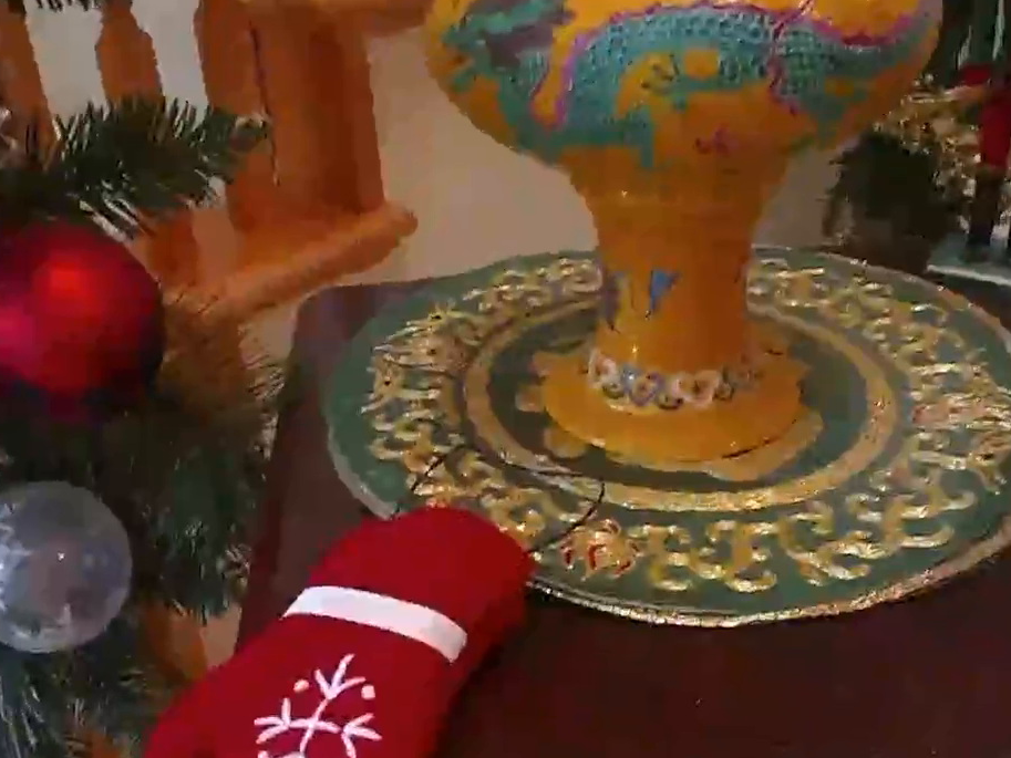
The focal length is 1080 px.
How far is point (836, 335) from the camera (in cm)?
41.3
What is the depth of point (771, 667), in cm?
27.7
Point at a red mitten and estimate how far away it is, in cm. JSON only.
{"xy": [307, 738], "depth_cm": 24.5}
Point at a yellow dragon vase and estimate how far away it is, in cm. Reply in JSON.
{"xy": [691, 21], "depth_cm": 25.2}
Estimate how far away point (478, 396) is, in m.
0.40
